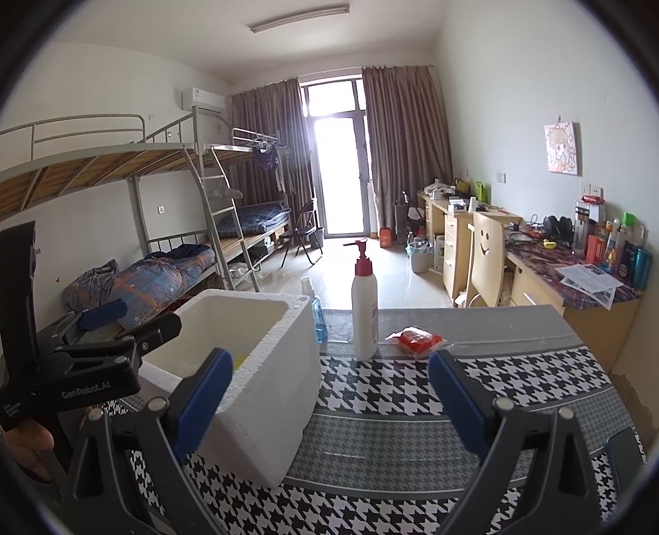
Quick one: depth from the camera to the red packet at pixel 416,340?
The scene depth at the red packet at pixel 416,340 is 1.3 ft.
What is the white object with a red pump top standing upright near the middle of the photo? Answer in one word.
Bottle
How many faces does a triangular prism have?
A triangular prism has five faces.
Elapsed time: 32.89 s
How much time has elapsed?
The elapsed time is 32.89 s.
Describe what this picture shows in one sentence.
A gripper's view of a dorm-style room shows a table with a houndstooth-patterned cover holding a white foam box, a pump bottle and a red packet, with bunk beds, desks and a bright glass door behind.
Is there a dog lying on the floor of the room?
No, there isn't.
